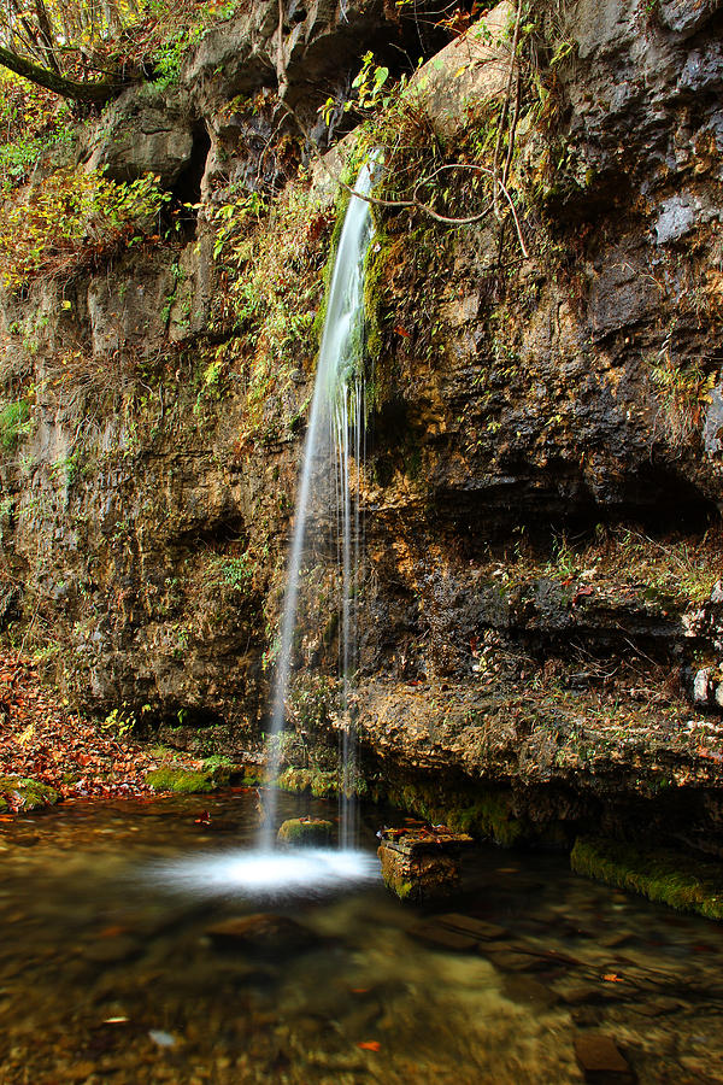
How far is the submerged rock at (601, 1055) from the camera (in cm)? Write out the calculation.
Edges: (576, 1035), (635, 1084)
True span: about 34.9 cm
Span in the image = sqrt((635 - 576)^2 + (1084 - 1035)^2) = 77 px
Focal length: about 660 px
Distance = focal length * true span / span in the image = 660 * 34.9 / 77 = 299.1 cm
